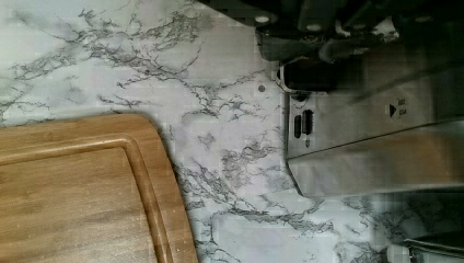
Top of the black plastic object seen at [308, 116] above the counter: 6.7 cm
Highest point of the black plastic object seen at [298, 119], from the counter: 5.2 cm
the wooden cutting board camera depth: 22.8 cm
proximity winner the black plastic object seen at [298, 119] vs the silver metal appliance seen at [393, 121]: the silver metal appliance
